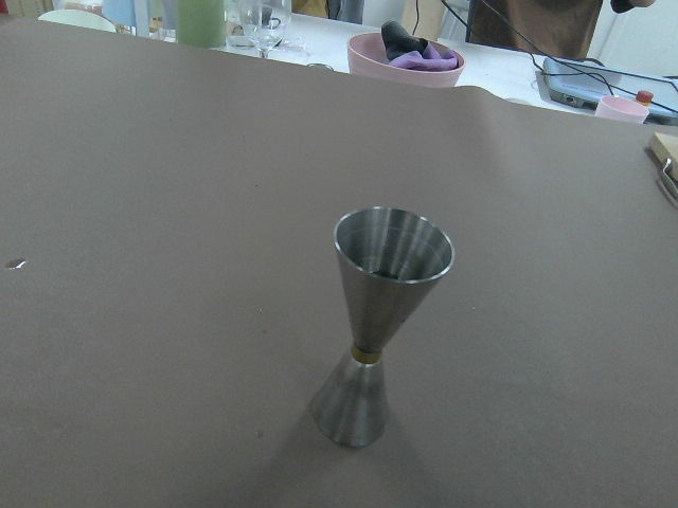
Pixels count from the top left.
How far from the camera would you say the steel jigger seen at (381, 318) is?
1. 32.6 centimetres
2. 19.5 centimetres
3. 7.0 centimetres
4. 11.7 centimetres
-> 2.
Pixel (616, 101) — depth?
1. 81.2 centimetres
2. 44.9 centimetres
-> 1.
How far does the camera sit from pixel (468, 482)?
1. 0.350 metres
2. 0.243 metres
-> 2.
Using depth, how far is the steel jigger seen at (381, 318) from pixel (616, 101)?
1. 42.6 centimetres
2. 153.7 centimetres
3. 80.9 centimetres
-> 3.
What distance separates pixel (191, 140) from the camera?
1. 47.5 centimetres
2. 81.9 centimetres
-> 1.
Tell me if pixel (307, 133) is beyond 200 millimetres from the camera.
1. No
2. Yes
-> 2.
